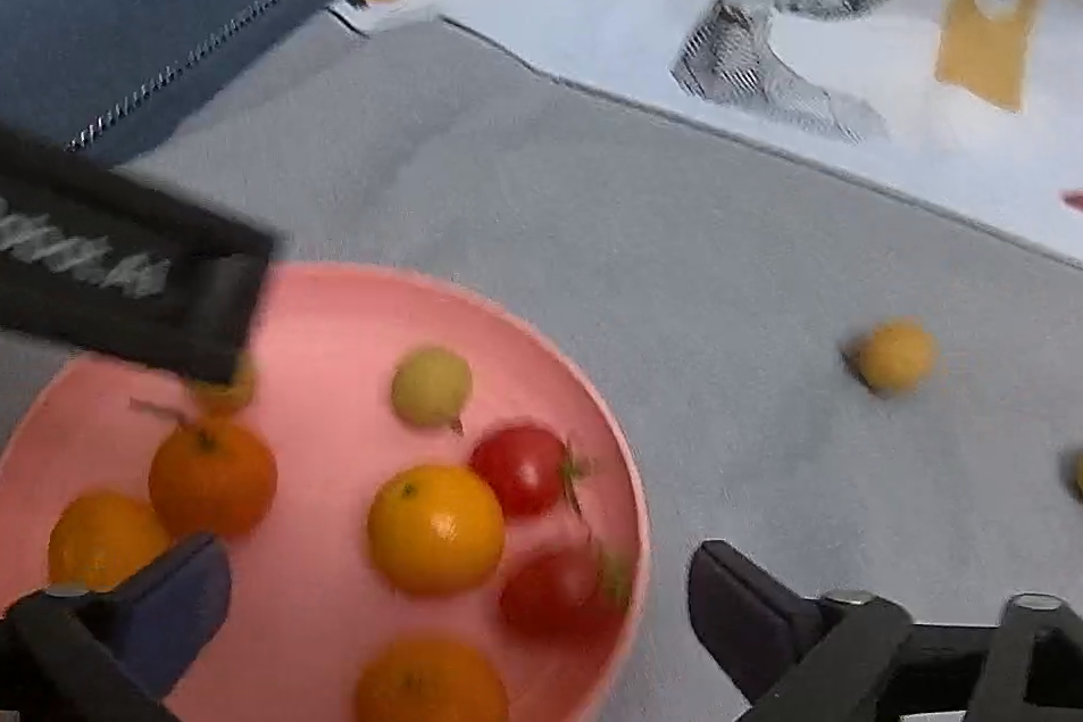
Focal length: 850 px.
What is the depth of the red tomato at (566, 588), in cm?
23.7
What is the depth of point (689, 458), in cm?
28.4
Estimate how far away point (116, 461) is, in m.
0.259
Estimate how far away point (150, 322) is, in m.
0.081
